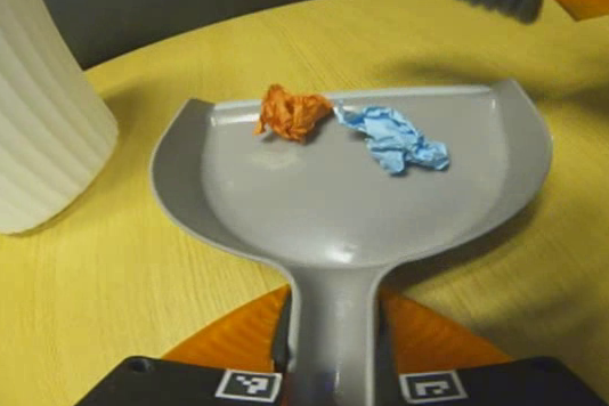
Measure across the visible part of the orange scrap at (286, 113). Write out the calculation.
Real size ≈ 4.0 cm
Edge pixels: (260, 108), (322, 121)
Apparent size = √((322 − 260)² + (121 − 108)²) = 63 px
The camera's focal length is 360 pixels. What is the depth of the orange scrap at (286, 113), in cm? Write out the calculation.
Depth = focal length × real size ÷ apparent size = 360 × 4.0 ÷ 63 = 22.9 cm
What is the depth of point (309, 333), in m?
0.113
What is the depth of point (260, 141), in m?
0.223
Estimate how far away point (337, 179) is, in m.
0.201
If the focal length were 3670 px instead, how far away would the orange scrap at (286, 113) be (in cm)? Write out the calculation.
Depth = focal length × real size ÷ apparent size = 3670 × 4.0 ÷ 63 = 233.0 cm
